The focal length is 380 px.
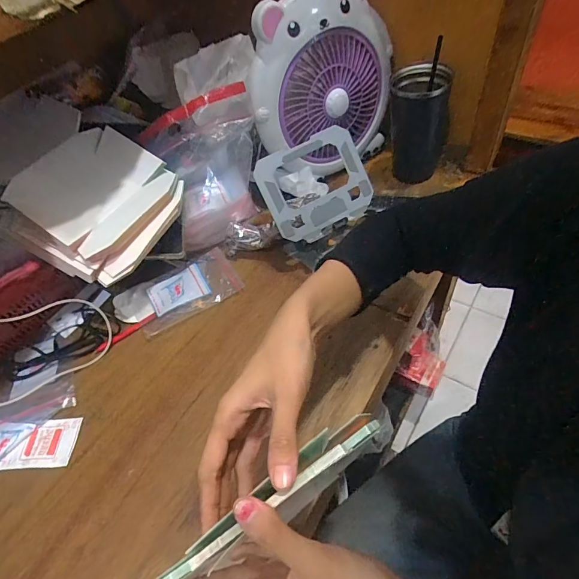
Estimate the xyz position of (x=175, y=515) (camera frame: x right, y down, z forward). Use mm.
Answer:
(-117, 233, 393)

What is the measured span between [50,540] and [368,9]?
0.76 m

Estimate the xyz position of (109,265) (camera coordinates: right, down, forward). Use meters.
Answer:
(-0.232, -0.031, 0.494)

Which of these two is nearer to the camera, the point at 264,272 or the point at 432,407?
the point at 264,272

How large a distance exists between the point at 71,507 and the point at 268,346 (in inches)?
12.88

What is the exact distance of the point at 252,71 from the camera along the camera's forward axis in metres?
0.57

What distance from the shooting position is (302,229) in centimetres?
52.7

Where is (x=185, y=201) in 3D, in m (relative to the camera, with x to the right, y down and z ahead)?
(-0.162, -0.138, 0.596)

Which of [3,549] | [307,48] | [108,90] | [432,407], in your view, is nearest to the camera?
[3,549]

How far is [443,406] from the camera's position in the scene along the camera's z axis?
1220mm

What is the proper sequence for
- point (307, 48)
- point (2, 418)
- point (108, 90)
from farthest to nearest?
point (108, 90) > point (307, 48) > point (2, 418)

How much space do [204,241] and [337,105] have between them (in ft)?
0.97

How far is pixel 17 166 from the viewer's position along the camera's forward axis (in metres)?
0.69

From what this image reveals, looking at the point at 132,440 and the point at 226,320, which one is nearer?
the point at 132,440

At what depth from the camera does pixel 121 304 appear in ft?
1.88

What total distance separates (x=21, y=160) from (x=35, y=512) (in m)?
0.59

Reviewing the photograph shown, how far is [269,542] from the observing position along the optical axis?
21.2cm

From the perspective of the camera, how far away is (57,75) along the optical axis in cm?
73.2

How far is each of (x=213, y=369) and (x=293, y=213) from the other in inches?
9.17

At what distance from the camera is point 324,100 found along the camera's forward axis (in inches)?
22.57

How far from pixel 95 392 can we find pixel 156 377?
3.10 inches

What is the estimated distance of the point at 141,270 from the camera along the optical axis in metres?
0.59

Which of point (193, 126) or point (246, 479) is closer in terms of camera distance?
point (246, 479)
